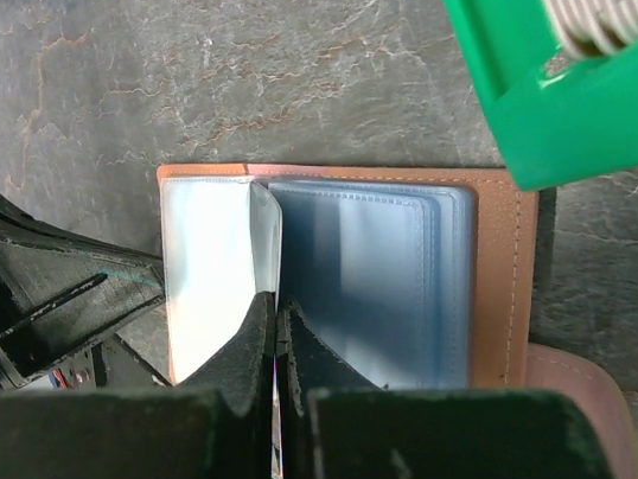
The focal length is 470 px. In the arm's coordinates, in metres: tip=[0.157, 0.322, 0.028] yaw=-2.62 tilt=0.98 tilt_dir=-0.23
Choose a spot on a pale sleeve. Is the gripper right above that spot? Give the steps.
Pale sleeve: at (208, 262)
Where the gripper would land: (302, 295)
Offset right in the image ≈ -0.056 m
Offset up in the image ≈ -0.001 m
Image right, in the arm's axes = (cos(yaw), sin(yaw)) = (cos(-2.62), sin(-2.62)) = (-0.867, -0.498)
Image up, in the arm's axes = (-sin(yaw), cos(yaw)) = (0.498, -0.867)
Move = offset right * image right + offset up * image up = -0.056 * (-0.867, -0.498) + (-0.001) * (0.498, -0.867) = (0.048, 0.029) m
Goal = tip + move = (0.157, 0.322) + (0.048, 0.029) = (0.205, 0.351) m
Length of the move = sqrt(0.048^2 + 0.029^2) = 0.056 m
Lined up (within 0.02 m)? 0.056 >= 0.02, so no
